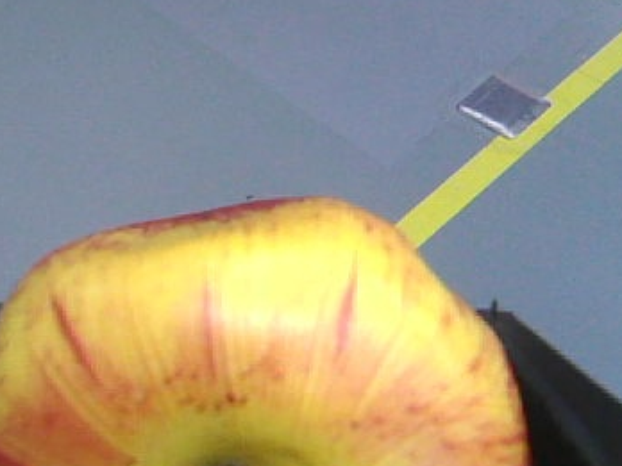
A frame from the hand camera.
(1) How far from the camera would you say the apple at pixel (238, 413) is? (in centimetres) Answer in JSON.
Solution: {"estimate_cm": 9.1}
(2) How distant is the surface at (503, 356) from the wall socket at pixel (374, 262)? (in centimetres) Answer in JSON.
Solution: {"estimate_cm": null}
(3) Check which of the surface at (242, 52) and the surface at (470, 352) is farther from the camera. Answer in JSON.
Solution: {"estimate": "surface at (242, 52)"}
